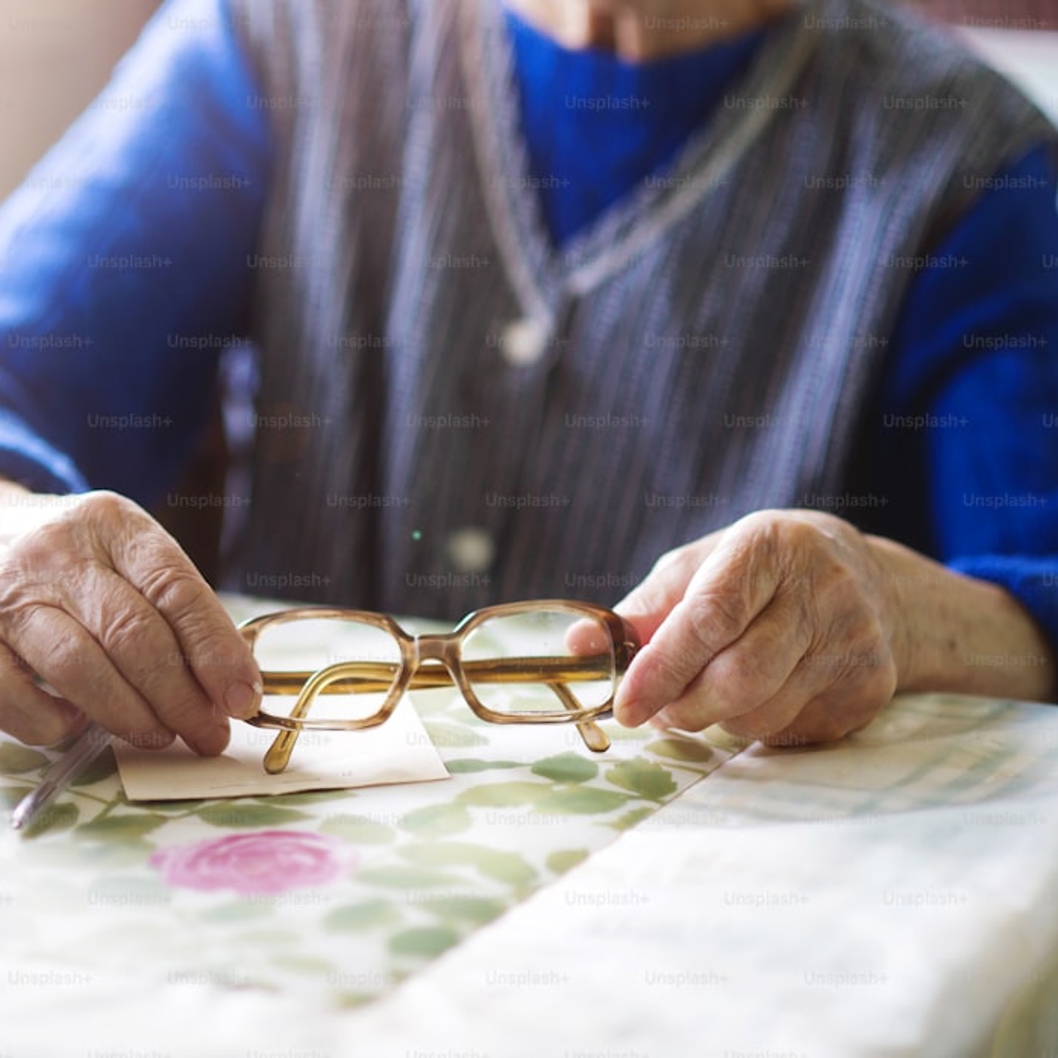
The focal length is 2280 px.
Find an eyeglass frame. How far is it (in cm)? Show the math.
Pixel: (432, 675)
Opposite edges: (262, 684), (635, 654)
Apparent span = √((635 − 262)² + (684 − 654)²) = 374 px
Real span ≈ 13.5 cm
Distance = focal length × real span / apparent span = 2280 × 13.5 / 374 = 82.3 cm
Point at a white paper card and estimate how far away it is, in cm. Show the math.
Pixel: (303, 769)
Opposite edges: (122, 778), (434, 751)
Apparent span = √((434 − 122)² + (778 − 751)²) = 313 px
Real span ≈ 10.9 cm
Distance = focal length × real span / apparent span = 2280 × 10.9 / 313 = 79.4 cm
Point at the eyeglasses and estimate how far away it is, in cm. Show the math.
Pixel: (466, 660)
Opposite edges: (262, 675), (635, 654)
Apparent span = √((635 − 262)² + (675 − 654)²) = 374 px
Real span ≈ 13.7 cm
Distance = focal length × real span / apparent span = 2280 × 13.7 / 374 = 83.5 cm
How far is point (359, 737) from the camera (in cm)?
81.9
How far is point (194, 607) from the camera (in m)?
0.794
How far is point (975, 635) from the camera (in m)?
0.900
